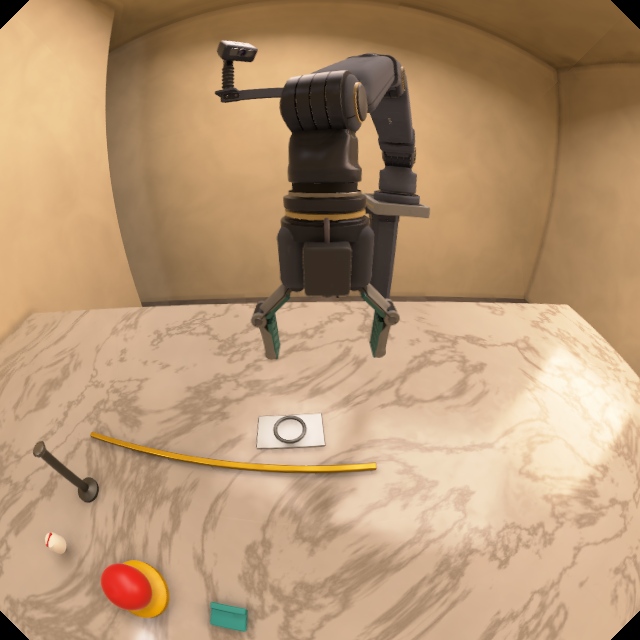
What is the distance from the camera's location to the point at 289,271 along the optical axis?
7.54 inches

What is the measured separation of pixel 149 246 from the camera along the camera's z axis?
1.932m

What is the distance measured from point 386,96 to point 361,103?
29.5 cm

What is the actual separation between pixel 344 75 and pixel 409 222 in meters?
2.007

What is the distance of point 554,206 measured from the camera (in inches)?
63.98

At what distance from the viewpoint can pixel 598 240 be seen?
1.176 m

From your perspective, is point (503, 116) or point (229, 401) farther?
point (503, 116)

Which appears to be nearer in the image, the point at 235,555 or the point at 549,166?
the point at 235,555

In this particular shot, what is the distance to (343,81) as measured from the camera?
0.115 m

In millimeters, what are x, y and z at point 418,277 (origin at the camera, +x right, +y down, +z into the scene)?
(867, -374, 2161)

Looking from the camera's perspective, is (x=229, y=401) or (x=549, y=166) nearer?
(x=229, y=401)

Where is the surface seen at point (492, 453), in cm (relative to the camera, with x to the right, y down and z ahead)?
(26.4, 20.4, 30.0)

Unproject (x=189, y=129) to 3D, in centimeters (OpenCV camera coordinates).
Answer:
(-98.7, -144.1, 142.4)

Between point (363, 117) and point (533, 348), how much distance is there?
654 mm

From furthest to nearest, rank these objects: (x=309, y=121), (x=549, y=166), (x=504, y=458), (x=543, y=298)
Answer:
(x=543, y=298) > (x=549, y=166) > (x=504, y=458) > (x=309, y=121)

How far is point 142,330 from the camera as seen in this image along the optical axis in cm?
57.5

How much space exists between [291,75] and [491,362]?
2053 mm

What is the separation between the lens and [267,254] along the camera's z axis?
80.17 inches

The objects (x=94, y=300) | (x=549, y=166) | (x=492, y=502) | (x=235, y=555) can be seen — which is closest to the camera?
(x=235, y=555)

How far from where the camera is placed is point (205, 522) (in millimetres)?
233

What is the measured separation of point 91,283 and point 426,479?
68.57 inches

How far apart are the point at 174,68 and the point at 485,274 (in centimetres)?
326.5

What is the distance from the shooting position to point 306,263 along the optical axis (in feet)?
0.546
